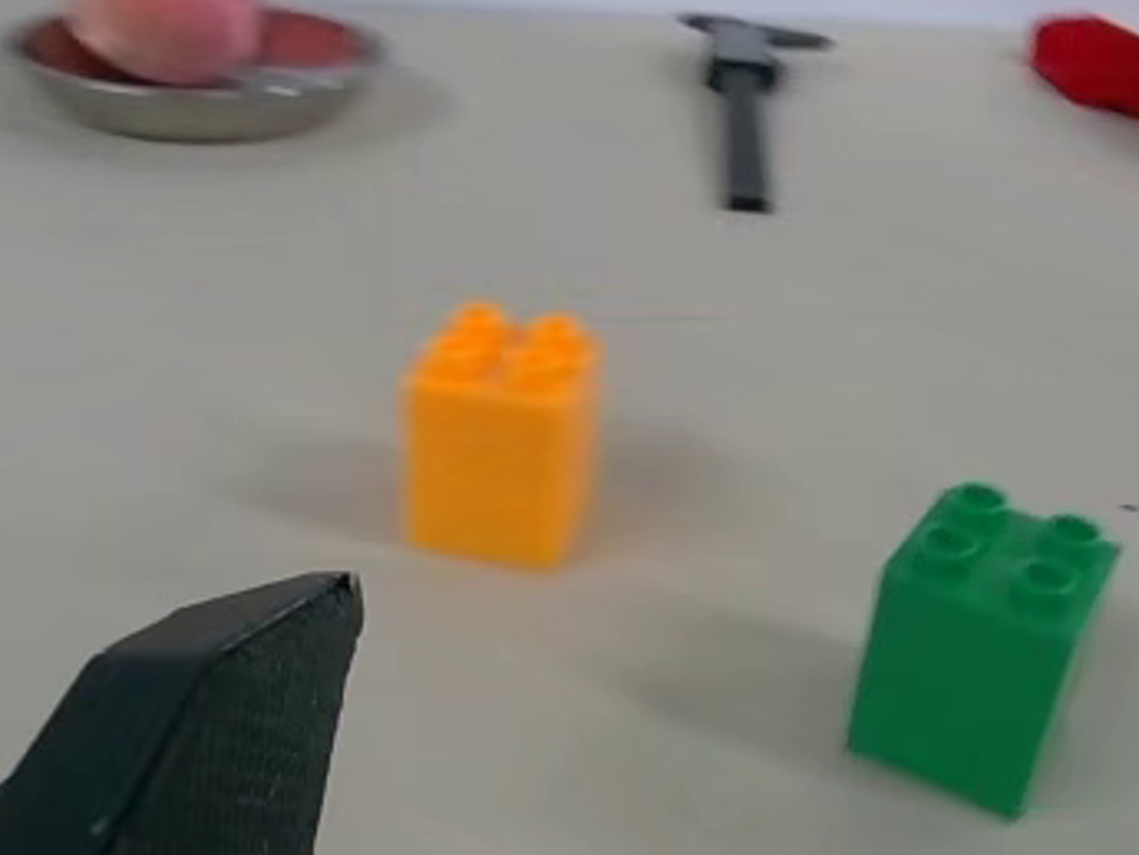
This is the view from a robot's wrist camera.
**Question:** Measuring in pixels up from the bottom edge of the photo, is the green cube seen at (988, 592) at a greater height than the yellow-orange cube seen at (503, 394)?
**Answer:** no

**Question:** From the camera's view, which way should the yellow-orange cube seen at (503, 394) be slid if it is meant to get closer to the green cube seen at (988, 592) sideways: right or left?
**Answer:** right

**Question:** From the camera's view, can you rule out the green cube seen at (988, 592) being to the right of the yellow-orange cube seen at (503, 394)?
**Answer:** no

